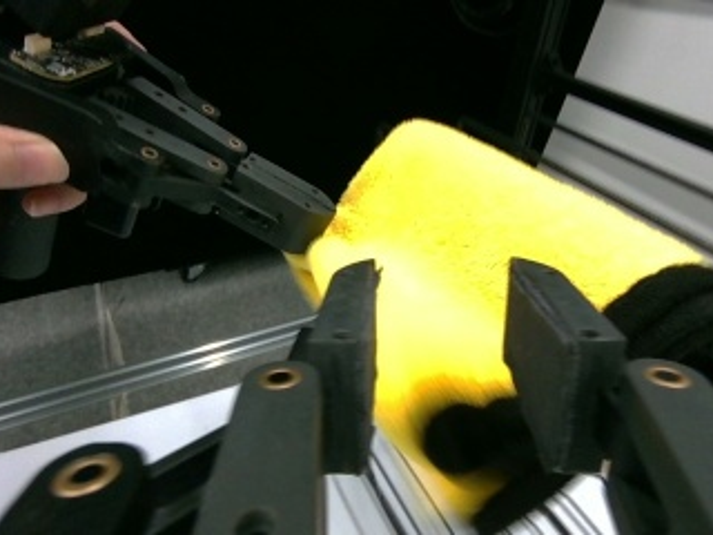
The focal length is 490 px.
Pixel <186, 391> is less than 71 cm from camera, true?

no

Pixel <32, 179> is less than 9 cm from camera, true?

no

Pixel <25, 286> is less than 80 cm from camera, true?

no

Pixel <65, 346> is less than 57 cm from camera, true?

no

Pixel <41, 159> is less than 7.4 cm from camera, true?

no

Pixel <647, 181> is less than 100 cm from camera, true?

no

